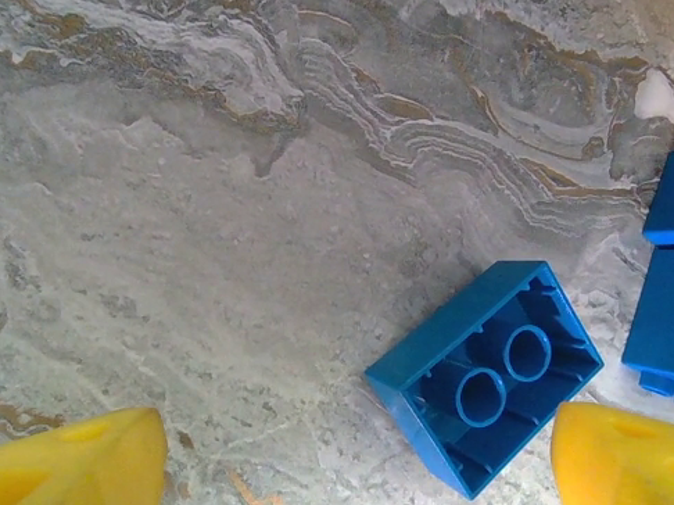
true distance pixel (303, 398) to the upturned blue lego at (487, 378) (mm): 44
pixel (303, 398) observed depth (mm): 132
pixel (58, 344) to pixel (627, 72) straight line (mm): 178
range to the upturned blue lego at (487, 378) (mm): 127
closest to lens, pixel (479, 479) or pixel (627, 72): pixel (479, 479)
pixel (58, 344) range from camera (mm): 114
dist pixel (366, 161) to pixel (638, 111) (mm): 98
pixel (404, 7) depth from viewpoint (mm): 143
